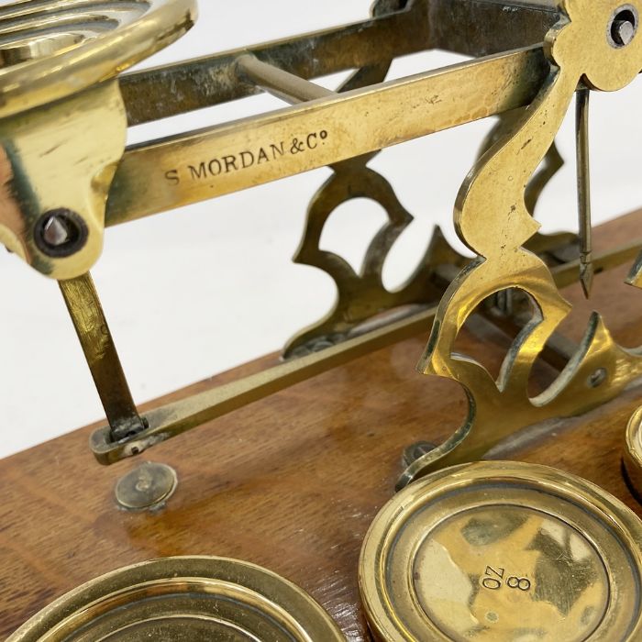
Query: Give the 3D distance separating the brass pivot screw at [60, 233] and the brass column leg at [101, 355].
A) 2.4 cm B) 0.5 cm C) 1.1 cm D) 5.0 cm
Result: D
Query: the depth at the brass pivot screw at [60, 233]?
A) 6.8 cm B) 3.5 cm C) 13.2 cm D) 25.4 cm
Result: D
